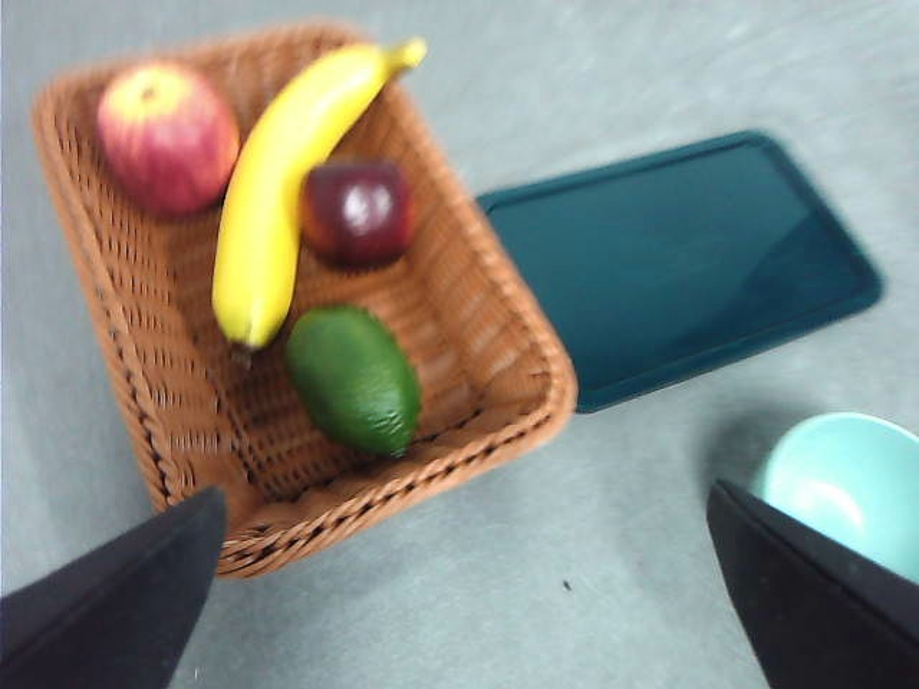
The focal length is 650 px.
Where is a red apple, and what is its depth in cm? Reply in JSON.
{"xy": [167, 135], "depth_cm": 33.5}
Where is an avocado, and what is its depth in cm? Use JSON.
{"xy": [353, 378], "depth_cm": 30.7}
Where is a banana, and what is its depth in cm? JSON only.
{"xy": [282, 180], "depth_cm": 35.8}
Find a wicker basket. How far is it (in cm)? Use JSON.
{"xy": [503, 336], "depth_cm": 34.5}
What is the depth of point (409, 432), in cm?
31.7
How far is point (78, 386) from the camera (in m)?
0.35
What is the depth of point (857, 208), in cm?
49.7
